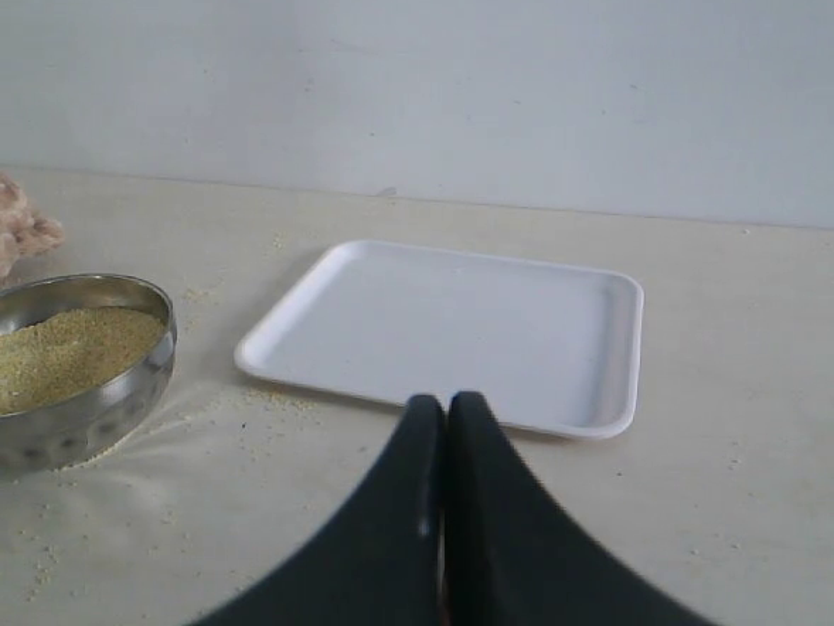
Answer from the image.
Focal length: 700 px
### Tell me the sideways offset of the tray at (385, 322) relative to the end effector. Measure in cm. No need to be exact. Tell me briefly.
Roughly 4 centimeters left.

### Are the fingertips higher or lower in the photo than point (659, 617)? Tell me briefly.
The fingertips are higher in the photo.

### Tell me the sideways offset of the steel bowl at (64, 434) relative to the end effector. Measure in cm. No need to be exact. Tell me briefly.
Roughly 19 centimeters left.

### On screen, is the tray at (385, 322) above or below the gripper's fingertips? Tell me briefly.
In the camera image, the tray at (385, 322) is above the gripper's fingertips.

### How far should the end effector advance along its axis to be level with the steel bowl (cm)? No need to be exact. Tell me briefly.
Something like 20 centimeters.

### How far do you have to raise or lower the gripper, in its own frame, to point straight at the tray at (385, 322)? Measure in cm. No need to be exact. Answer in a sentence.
Shift 16 centimeters down.

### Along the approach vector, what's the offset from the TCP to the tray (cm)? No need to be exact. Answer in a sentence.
The tray is 37 centimeters ahead.

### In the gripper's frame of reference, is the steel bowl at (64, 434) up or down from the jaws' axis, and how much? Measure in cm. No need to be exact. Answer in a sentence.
The gripper should go 14 centimeters down.

